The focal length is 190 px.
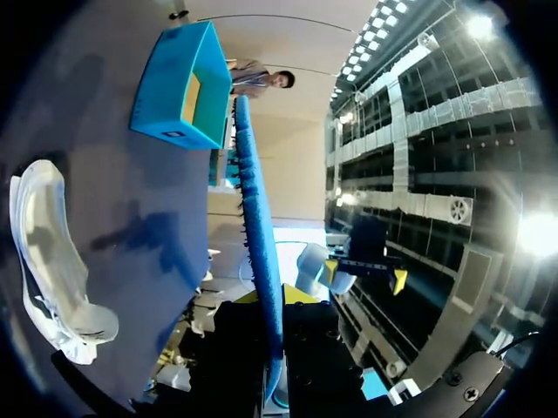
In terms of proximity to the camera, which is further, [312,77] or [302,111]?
[302,111]

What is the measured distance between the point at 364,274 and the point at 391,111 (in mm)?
5109

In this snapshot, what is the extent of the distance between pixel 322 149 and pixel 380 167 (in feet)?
10.075

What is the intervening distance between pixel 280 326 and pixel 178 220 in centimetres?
64.7

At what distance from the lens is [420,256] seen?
326.4 cm

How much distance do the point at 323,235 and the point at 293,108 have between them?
5.954 ft

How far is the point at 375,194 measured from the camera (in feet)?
15.554

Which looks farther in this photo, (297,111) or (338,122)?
(338,122)

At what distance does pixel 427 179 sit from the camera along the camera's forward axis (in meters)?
3.043

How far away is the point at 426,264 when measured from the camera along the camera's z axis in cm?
302.9

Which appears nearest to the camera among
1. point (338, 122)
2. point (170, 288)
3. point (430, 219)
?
point (170, 288)

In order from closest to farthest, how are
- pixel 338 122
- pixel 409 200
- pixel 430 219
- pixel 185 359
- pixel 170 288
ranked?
pixel 170 288 → pixel 185 359 → pixel 430 219 → pixel 409 200 → pixel 338 122

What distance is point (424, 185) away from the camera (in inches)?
124.26

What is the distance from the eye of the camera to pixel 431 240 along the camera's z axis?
3011 mm

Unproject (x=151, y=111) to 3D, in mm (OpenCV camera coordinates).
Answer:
(-260, -211, 271)

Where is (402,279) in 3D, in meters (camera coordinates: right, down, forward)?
(0.163, 0.087, 0.189)

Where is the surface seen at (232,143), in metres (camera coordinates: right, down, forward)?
(-0.429, -0.670, 1.642)

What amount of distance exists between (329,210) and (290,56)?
575.9 cm

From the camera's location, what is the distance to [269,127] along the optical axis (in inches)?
95.74

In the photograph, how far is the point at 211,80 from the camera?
56.5 cm

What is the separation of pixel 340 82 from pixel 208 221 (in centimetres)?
568.4

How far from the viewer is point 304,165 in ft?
8.038
